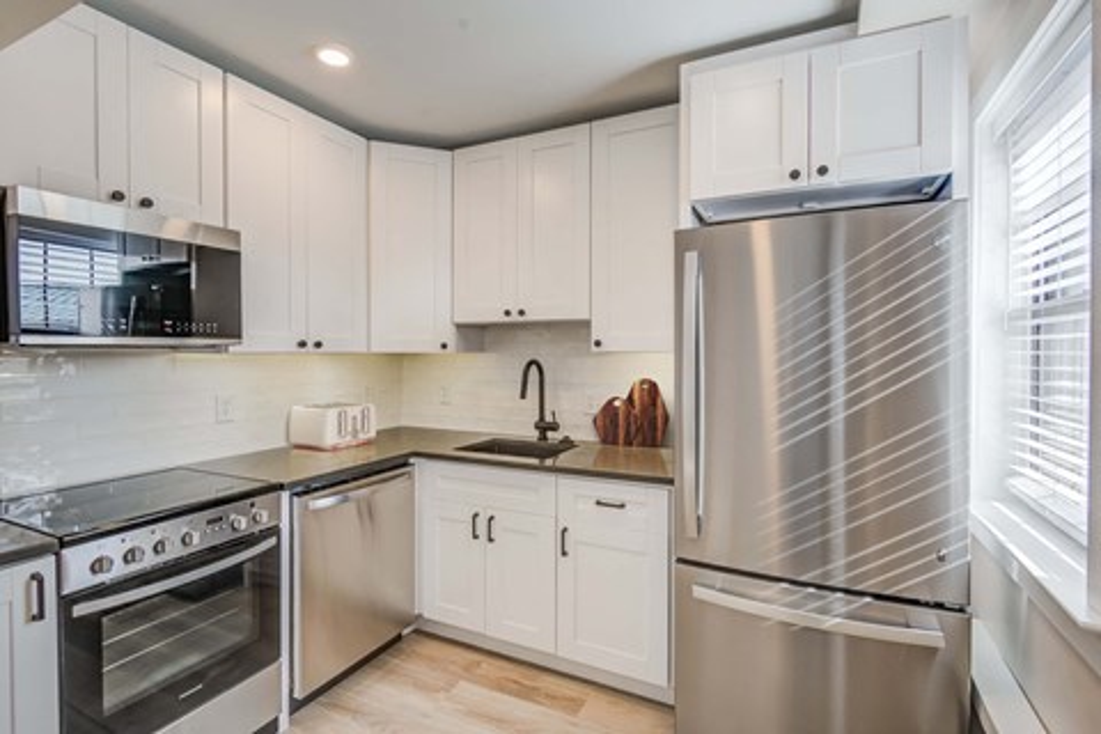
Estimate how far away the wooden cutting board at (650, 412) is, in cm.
274.6
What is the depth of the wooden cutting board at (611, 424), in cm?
281.4
